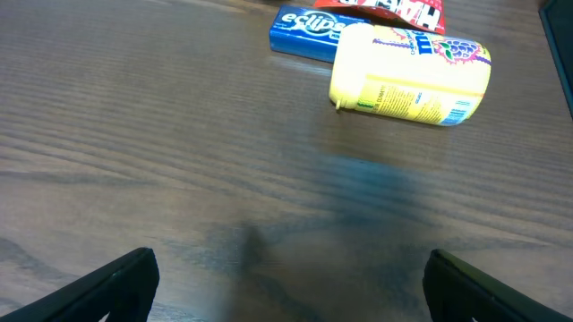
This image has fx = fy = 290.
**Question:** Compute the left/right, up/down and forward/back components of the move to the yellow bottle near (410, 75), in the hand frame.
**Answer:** Right by 2.9 inches, then up by 1.7 inches, then forward by 4.3 inches.

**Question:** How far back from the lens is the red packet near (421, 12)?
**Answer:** 9.7 inches.

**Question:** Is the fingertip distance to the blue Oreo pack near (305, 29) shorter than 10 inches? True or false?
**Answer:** True.

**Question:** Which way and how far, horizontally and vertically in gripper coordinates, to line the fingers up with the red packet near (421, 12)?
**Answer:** Right by 4.4 inches, then up by 3.1 inches.

